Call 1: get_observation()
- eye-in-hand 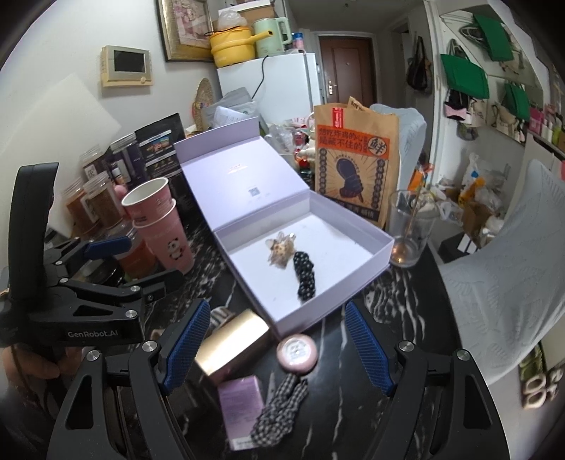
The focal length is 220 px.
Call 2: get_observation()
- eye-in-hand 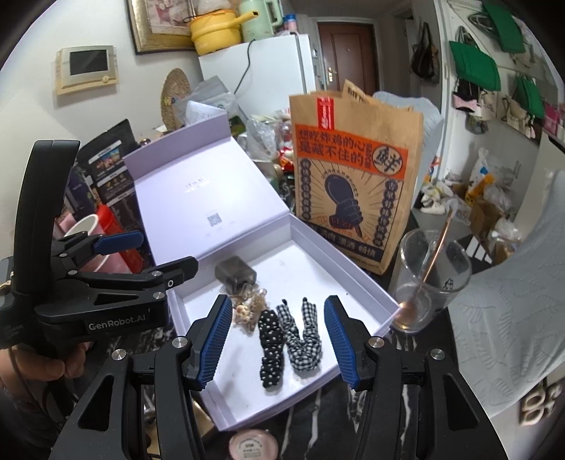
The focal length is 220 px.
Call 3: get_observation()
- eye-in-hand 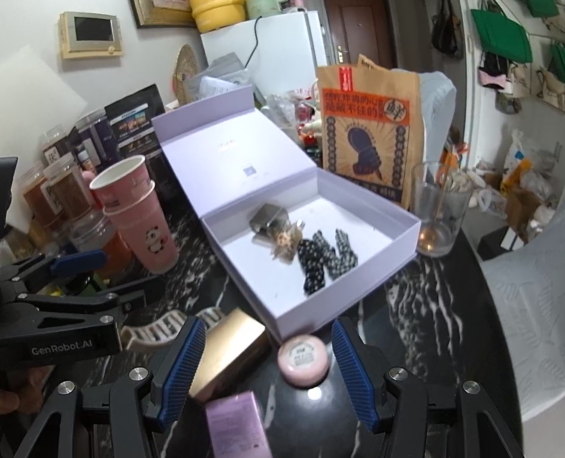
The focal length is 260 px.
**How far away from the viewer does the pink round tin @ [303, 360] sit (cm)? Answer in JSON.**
{"value_cm": 22.6}

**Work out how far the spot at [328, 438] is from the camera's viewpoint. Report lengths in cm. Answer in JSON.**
{"value_cm": 17.8}

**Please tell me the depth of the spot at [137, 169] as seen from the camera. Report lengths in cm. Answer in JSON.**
{"value_cm": 29.9}

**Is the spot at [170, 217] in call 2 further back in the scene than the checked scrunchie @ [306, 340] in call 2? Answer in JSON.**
{"value": true}

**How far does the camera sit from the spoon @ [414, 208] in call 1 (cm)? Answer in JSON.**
{"value_cm": 32.1}

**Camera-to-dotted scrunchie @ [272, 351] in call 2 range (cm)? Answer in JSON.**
{"value_cm": 22.1}

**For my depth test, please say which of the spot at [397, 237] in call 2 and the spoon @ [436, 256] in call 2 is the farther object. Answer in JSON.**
{"value": "spot at [397, 237] in call 2"}

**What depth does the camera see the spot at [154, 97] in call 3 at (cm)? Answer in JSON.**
{"value_cm": 43.9}

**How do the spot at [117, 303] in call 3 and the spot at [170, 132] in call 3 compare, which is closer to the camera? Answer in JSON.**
{"value": "spot at [117, 303] in call 3"}

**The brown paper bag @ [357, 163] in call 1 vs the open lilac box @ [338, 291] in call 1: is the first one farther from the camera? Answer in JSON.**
{"value": true}

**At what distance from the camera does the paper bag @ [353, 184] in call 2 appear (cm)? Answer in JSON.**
{"value_cm": 24.5}

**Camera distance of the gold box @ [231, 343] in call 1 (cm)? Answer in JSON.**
{"value_cm": 23.3}

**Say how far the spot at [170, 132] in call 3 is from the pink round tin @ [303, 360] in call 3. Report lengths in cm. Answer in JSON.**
{"value_cm": 47.2}

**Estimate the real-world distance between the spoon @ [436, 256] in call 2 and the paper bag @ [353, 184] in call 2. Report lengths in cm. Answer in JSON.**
{"value_cm": 13.2}

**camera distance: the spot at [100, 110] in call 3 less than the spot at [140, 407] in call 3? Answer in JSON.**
{"value": false}

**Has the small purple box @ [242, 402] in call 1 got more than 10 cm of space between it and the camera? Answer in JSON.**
{"value": true}

